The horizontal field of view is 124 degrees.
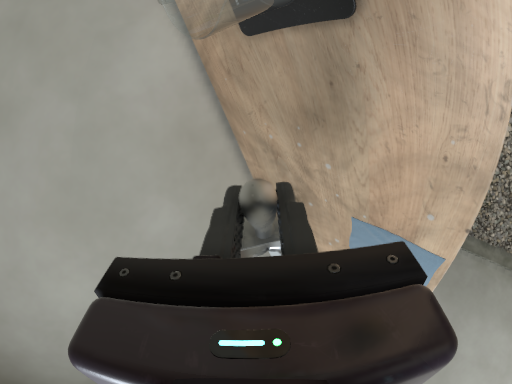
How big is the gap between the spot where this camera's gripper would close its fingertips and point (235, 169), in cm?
56.3

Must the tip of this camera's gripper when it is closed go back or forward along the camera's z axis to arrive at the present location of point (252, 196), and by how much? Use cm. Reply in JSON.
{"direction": "back", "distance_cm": 4.1}

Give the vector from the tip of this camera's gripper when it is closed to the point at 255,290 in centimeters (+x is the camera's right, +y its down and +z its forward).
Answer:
(-0.3, 2.5, -10.0)

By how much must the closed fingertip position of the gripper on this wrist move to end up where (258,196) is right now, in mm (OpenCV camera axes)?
(-1, -1, -42)

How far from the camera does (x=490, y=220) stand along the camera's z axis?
3.016ft

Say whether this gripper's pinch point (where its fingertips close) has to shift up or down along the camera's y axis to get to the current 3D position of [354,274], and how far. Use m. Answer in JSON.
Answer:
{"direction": "down", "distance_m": 0.022}

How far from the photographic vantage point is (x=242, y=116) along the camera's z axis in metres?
0.573

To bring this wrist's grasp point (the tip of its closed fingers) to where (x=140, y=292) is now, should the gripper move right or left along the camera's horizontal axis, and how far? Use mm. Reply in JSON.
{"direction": "left", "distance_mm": 39}

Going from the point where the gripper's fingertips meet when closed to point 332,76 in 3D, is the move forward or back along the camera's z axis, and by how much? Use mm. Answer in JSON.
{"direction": "forward", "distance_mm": 156}

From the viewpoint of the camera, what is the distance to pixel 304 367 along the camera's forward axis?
1.60 inches

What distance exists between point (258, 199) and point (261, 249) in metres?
0.215

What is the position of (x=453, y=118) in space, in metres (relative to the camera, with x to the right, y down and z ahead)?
(0.250, -0.093, 0.216)

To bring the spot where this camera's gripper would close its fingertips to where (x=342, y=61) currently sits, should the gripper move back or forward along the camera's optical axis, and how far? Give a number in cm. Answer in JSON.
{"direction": "forward", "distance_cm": 12.5}

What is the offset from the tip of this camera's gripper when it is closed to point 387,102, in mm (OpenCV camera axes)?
(182, -129, 117)

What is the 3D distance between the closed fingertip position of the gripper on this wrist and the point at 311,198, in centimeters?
45.6

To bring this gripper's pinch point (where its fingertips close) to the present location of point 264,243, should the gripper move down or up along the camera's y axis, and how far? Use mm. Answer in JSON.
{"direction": "down", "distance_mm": 41}

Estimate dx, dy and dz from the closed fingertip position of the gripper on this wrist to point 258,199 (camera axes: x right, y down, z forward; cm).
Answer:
(-0.2, 0.1, -4.2)

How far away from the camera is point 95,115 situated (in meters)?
0.408
